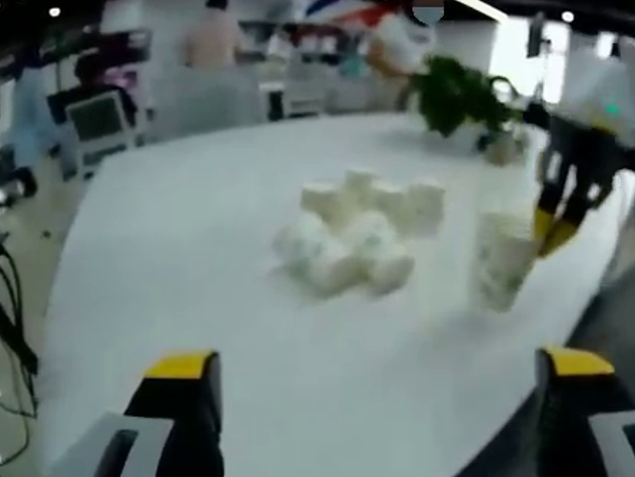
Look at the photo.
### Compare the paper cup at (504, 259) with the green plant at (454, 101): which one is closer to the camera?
paper cup

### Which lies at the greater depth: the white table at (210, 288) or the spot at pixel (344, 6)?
spot at pixel (344, 6)

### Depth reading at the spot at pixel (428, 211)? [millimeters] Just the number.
431

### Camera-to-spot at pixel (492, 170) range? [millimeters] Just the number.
735

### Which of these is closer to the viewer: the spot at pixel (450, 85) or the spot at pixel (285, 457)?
spot at pixel (285, 457)

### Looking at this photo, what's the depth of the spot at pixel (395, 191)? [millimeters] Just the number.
394

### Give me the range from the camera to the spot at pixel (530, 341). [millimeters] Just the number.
263

